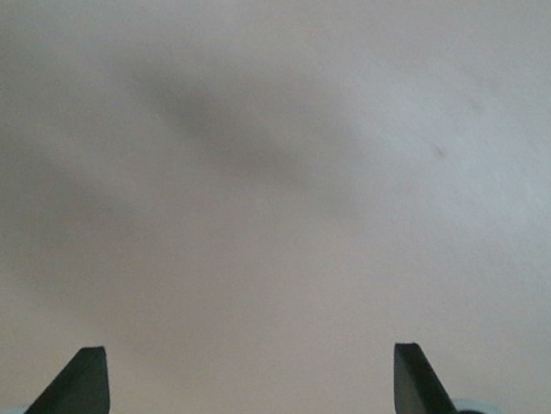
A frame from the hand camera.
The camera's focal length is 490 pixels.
Where along the depth axis is the surface at (102,256), counting from the camera? A rough figure will do.
That's 47 cm.
Checking: how far is the surface at (507,388) from my camera right now? A rough figure will do.
Roughly 44 cm.
the depth at the surface at (468,285)? A rough figure will do.
It's roughly 43 cm from the lens.
What is the Euclidean distance between the surface at (483,379) and the surface at (495,383)? A rough figure will do.
1 cm or so.
The surface at (139,101) is how far from the camera? A rough figure will do.
Around 43 cm.
depth from camera for the surface at (495,383)
A rough figure will do.
It's 44 cm away.
Would you say the surface at (483,379) lies more than 30 cm from where the camera is? Reply YES or NO.
YES
What's the distance from my viewpoint to the surface at (269,204)? A rough figure will do.
It's roughly 44 cm from the lens.
